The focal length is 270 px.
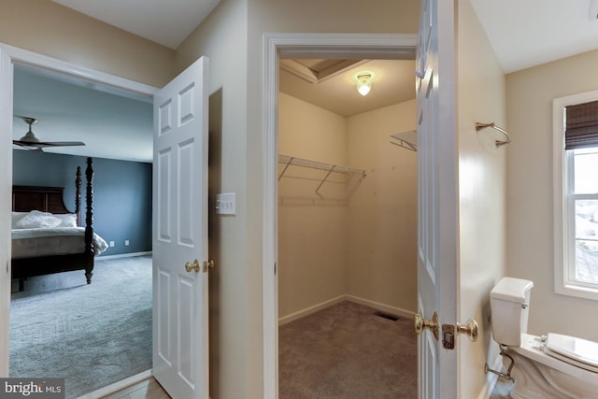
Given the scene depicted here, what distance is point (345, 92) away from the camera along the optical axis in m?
2.85

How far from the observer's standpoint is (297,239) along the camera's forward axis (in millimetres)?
3016

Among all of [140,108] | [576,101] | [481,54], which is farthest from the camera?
[140,108]

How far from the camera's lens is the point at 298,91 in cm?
285

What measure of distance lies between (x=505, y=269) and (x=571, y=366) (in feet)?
3.21

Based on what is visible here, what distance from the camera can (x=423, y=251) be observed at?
3.57 ft

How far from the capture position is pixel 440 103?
2.09 ft

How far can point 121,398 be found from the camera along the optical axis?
176 cm

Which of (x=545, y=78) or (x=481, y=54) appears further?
(x=545, y=78)

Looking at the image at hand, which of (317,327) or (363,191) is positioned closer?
(317,327)

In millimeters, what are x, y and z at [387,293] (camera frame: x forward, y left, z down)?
(3217, -1065, 1138)

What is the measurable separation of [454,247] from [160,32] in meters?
2.24

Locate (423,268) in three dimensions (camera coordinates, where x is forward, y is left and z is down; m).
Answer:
(1.07, -0.50, 0.28)

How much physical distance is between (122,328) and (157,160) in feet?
6.64

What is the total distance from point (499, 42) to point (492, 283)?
179 centimetres

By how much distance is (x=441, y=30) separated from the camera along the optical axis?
654mm

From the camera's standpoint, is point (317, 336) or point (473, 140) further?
point (317, 336)

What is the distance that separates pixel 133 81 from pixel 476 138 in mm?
2292

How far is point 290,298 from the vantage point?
2932 mm

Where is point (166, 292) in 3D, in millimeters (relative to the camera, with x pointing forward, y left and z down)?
(1800, 892, 624)

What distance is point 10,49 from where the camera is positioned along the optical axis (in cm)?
143

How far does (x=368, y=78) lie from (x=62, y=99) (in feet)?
11.1

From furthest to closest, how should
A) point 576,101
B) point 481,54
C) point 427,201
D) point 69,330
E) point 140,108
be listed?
point 140,108 → point 69,330 → point 576,101 → point 481,54 → point 427,201
